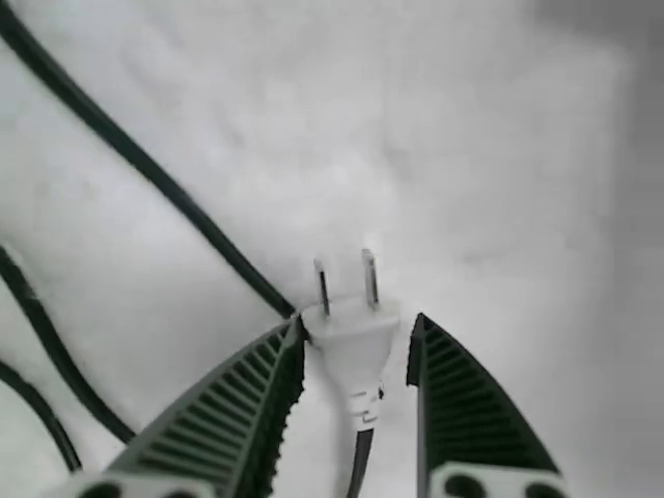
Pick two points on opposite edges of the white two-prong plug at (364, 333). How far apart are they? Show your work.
Physical size ~ 2.1 cm
Edge pixels: (322, 355), (398, 317)
Size in the image = sqrt((398 - 322)**2 + (355 - 317)**2) = 85 px
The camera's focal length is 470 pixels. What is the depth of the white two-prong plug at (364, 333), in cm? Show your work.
Depth = focal length * physical size / size in the image = 470 * 2.1 / 85 = 11.6 cm
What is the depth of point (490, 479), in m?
0.07
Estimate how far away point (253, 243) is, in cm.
11.5
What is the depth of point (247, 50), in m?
0.09
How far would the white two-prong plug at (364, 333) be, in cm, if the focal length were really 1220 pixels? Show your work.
Depth = focal length * physical size / size in the image = 1220 * 2.1 / 85 = 30.1 cm
